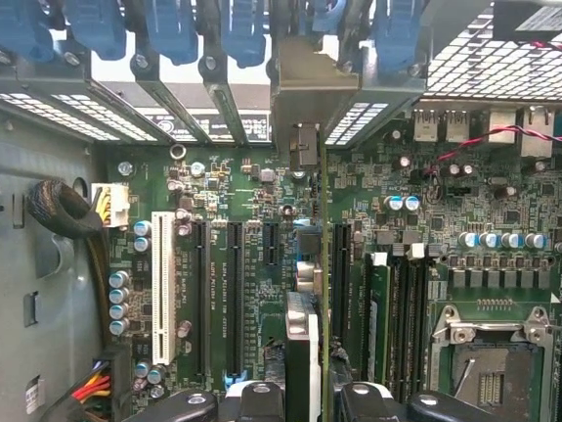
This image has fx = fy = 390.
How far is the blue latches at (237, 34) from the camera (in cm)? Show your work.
Physical span: about 1.1 cm
Edges: (222, 34), (264, 34)
Span in the image = 264 - 222 = 42 px
Depth = focal length * physical span / span in the image = 390 * 1.1 / 42 = 10.2 cm
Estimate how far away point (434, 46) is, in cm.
13.0
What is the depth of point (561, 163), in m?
0.23
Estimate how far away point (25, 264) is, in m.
0.16
